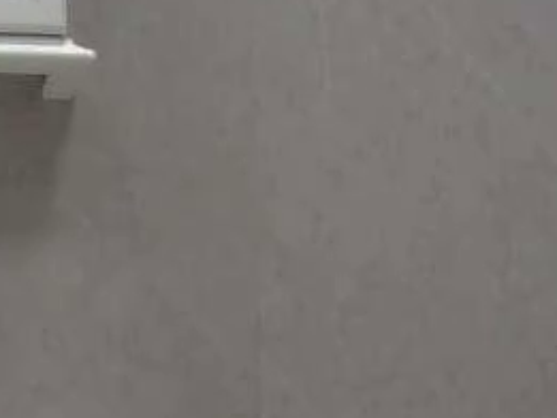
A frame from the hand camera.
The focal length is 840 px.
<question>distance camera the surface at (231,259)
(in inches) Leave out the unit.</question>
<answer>30</answer>
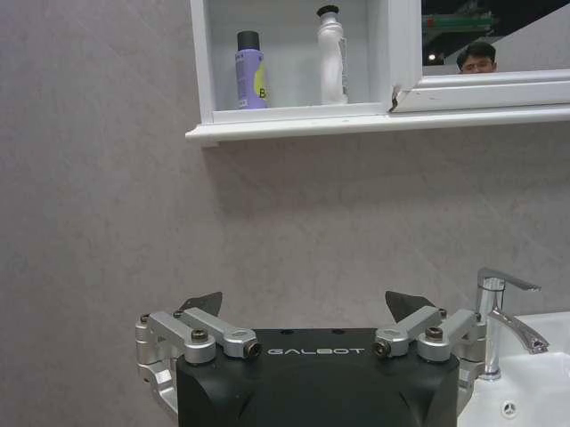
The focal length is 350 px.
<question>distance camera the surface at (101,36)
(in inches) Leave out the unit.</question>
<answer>22</answer>
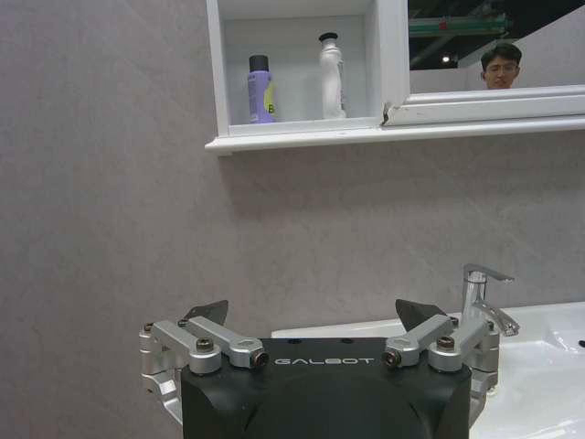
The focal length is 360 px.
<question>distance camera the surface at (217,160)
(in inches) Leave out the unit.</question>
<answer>27</answer>
